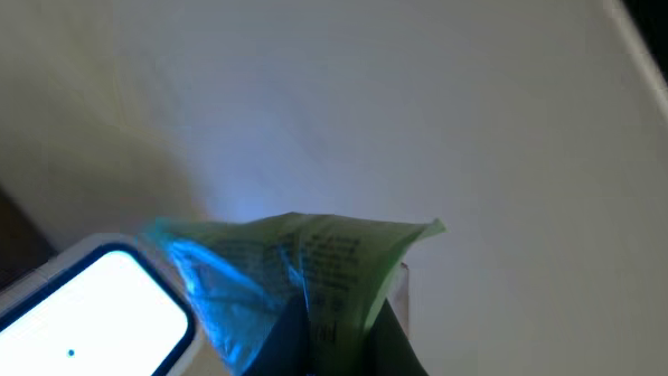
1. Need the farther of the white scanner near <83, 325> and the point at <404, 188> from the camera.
point at <404, 188>
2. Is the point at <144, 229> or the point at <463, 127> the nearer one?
point at <463, 127>
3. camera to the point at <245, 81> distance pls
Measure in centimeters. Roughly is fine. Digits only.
21
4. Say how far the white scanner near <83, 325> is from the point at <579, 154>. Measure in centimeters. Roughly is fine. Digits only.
27
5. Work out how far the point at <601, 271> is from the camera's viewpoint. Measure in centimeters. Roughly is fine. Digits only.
22
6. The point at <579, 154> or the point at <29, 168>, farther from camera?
point at <29, 168>
